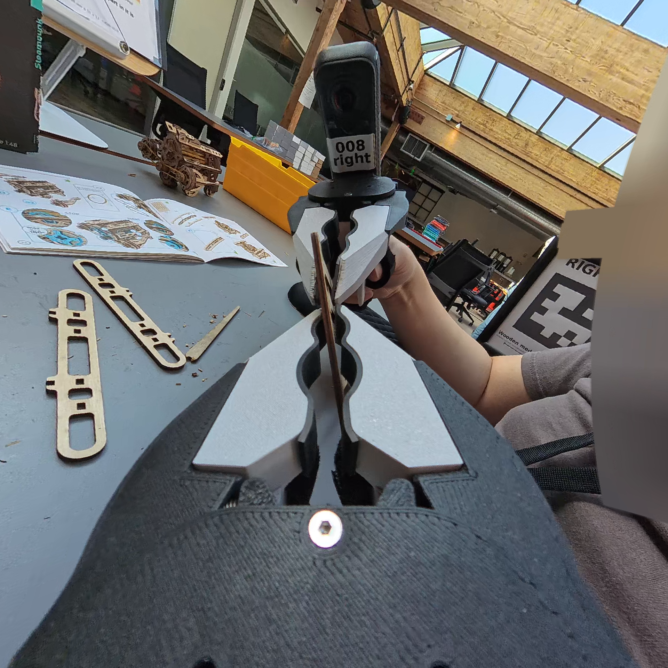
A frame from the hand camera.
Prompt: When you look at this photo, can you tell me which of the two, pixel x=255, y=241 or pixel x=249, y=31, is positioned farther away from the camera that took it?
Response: Pixel x=249, y=31

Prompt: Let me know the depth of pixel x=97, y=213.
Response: 277 millimetres

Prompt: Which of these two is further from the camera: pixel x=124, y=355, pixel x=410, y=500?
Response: Pixel x=124, y=355

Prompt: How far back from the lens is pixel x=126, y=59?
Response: 401 millimetres

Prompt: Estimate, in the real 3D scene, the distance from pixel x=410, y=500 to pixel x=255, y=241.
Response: 465 millimetres

